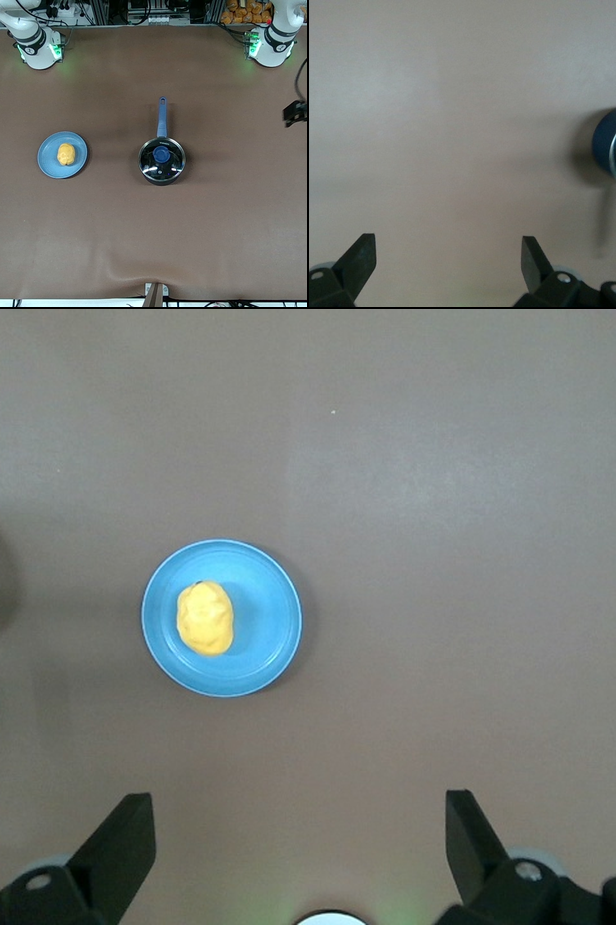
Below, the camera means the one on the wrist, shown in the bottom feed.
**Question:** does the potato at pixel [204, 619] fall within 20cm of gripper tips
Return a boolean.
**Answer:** false

